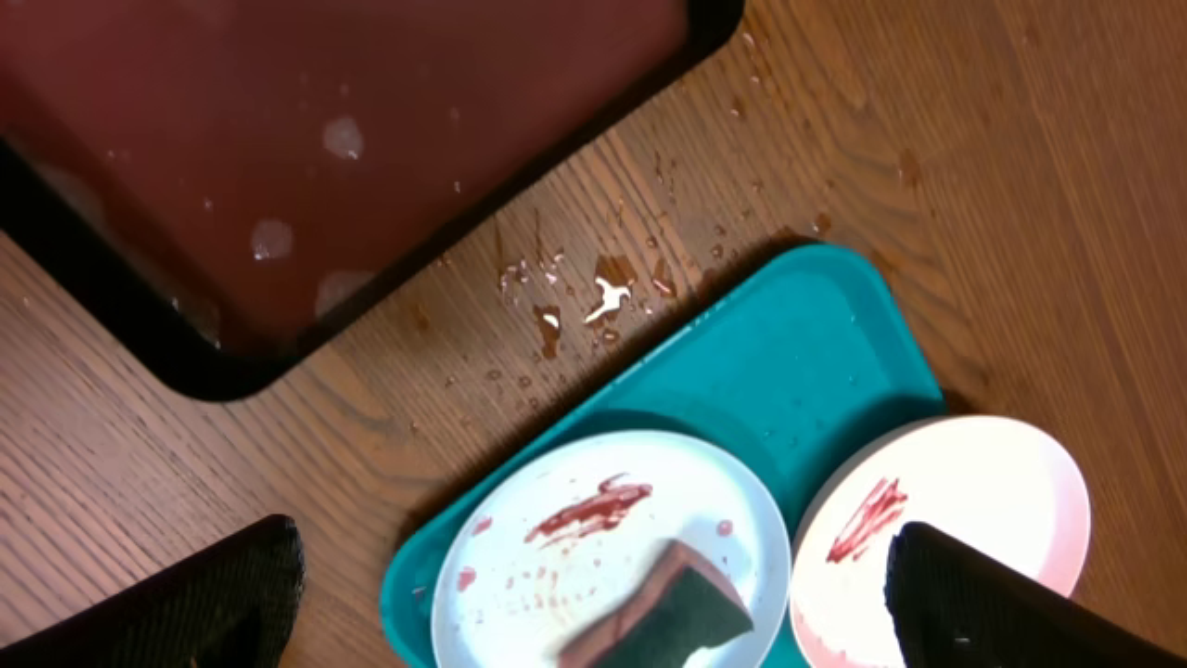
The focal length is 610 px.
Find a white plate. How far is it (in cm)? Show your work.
Location: (525, 592)
Edge pixels: (451, 549), (789, 549)
Apparent span = 789 - 451 = 338 px
Actual span ≈ 17.5 cm
Depth = focal length * actual span / apparent span = 610 * 17.5 / 338 = 31.6 cm
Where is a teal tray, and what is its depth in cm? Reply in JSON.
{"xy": [789, 377], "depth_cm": 32.1}
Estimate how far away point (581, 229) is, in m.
0.282
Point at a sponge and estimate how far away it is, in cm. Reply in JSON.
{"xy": [681, 615], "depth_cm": 30.4}
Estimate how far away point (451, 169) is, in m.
0.259
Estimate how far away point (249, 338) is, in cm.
25.3
